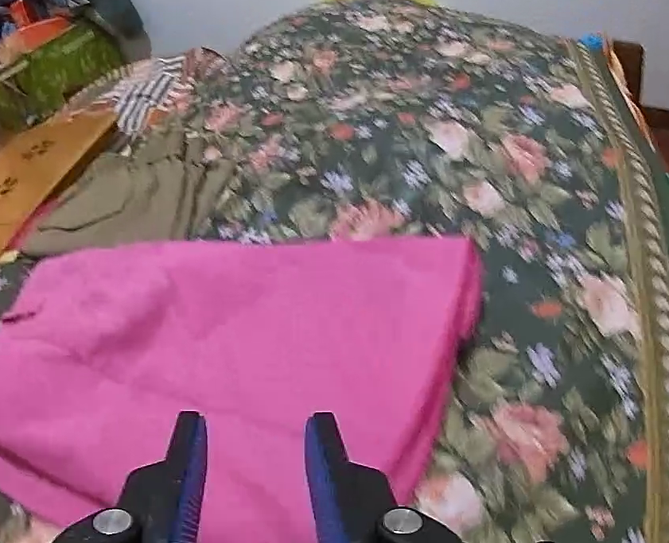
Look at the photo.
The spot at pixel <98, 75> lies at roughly 1577 mm from the camera.
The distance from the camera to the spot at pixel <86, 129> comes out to 889 mm.
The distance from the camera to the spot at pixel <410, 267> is 323 mm.
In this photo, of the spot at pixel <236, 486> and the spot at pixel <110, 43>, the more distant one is the spot at pixel <110, 43>.
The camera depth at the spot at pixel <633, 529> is 208 mm.
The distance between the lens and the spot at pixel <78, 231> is 453 mm.
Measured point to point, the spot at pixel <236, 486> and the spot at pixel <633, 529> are 219 mm apart.
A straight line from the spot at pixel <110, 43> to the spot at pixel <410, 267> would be 1799 mm long.
